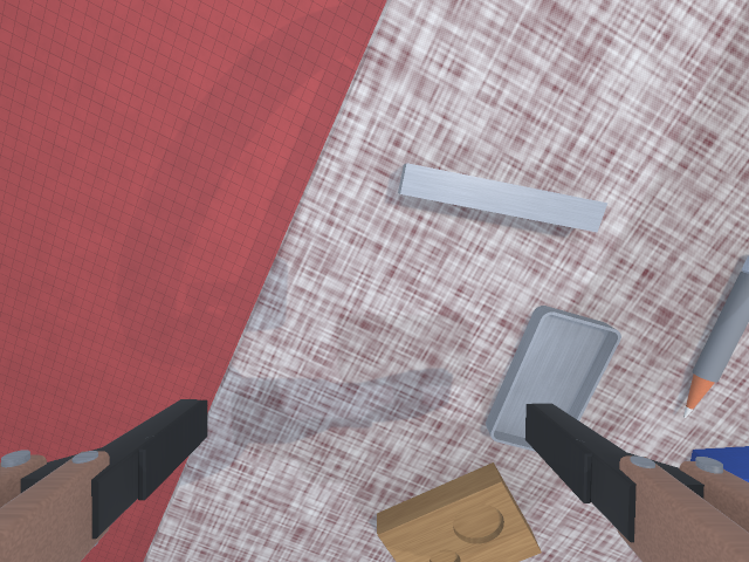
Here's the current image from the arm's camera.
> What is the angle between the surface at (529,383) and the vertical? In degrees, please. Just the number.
90
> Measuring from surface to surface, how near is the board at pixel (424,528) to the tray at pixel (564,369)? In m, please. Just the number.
0.02
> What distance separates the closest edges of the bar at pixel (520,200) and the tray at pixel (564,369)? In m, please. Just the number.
0.04
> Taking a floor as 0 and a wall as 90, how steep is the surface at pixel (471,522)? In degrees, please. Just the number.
0
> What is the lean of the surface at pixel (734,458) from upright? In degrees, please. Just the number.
0
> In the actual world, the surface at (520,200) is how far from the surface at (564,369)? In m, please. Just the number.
0.10
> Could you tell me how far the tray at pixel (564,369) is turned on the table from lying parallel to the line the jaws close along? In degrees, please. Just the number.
75
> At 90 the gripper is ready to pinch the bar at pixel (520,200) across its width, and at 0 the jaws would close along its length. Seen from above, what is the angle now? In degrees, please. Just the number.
10
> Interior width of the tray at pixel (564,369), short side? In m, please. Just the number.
0.04
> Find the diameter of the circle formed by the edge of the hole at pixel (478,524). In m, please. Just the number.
0.03
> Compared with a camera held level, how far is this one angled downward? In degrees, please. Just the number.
74
